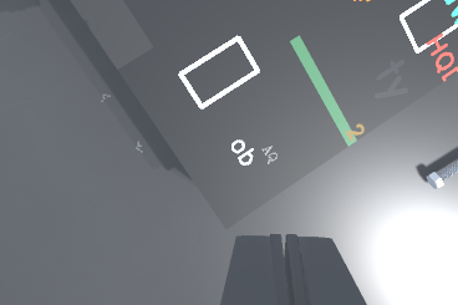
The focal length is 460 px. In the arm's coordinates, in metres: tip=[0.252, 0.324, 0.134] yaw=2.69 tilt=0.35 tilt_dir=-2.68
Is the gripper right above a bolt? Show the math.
Bolt: pixel (456, 167)
Where the gripper would land: (232, 172)
Error right in the image ≈ 0.097 m
Error up in the image ≈ -0.007 m
Image right, in the arm's axes = (cos(yaw), sin(yaw)) = (cos(2.69), sin(2.69)) = (-0.900, 0.436)
Image up, in the arm's axes = (-sin(yaw), cos(yaw)) = (-0.436, -0.900)
Move = error right × image right + error up × image up = 0.097 × (-0.900, 0.436) + (-0.007) × (-0.436, -0.900) = (-0.084, 0.049) m
Target = tip + move = (0.252, 0.324) + (-0.084, 0.049) = (0.168, 0.373) m
Length of the move = √((-0.084)² + 0.049²) = 0.097 m
Lined up (within 0.02 m)? 0.097 ≥ 0.02, so no
